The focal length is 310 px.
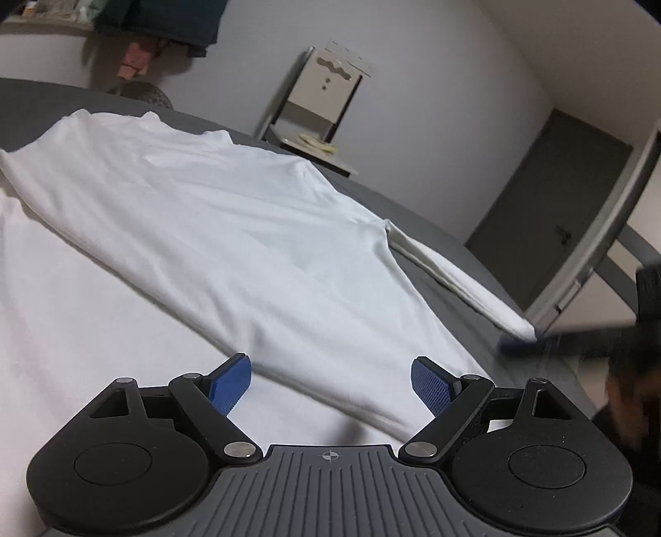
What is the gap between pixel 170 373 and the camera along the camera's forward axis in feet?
0.42

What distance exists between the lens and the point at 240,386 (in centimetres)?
12.1

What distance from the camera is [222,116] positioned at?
4.460 feet

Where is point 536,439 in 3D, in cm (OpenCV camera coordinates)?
(4.9, 3.6, 5.5)

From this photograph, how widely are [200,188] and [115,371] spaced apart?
0.20 meters

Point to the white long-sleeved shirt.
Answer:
(231, 231)

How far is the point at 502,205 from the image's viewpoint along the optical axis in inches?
90.10

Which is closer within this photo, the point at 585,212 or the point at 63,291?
the point at 63,291

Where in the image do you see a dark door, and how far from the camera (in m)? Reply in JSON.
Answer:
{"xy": [554, 207], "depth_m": 1.868}

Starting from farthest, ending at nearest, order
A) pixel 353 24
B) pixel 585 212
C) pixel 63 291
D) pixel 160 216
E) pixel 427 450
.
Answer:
pixel 585 212 > pixel 353 24 > pixel 160 216 > pixel 63 291 > pixel 427 450

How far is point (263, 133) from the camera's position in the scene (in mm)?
1496

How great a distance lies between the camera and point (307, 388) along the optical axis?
0.16 metres

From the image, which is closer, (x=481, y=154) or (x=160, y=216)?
(x=160, y=216)

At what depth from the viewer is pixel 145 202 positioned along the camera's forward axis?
0.20 metres

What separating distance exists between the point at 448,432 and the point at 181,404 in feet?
0.24

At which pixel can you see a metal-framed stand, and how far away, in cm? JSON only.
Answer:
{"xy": [318, 103], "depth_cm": 143.1}

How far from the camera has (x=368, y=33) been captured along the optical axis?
1272 millimetres

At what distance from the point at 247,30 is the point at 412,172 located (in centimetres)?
138.5

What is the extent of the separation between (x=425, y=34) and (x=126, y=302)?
206.2cm

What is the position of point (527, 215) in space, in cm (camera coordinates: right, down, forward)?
(159.4, -59.4, 207.2)
